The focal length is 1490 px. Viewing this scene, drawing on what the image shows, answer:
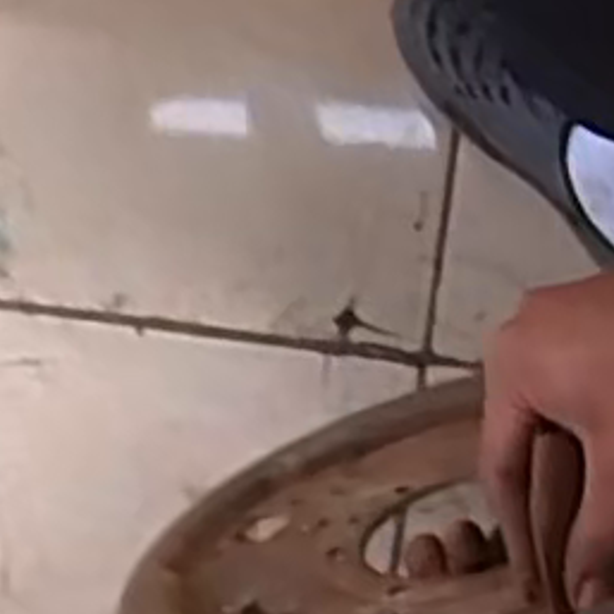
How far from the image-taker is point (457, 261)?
0.797 meters

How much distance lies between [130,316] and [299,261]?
0.096 meters

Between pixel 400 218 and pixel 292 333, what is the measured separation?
8.6cm

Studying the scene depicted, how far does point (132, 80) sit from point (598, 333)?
0.418 meters

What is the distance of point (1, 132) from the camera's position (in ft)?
2.788

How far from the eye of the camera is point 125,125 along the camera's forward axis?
0.838m

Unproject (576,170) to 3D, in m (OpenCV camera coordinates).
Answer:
(0.131, -0.066, 0.716)

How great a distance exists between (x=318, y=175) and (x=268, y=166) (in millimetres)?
29

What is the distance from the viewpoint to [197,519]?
2.326 feet

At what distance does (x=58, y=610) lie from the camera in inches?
30.73

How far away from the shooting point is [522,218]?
2.603ft

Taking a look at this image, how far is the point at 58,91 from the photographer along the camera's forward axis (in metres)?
0.847

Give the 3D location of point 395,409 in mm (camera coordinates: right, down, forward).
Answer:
(45, 52, 757)

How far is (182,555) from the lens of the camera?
26.99 inches

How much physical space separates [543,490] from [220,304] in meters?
0.329

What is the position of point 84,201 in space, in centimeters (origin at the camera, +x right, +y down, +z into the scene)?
(-12.4, -5.9, 83.3)

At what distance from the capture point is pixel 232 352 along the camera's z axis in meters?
0.802
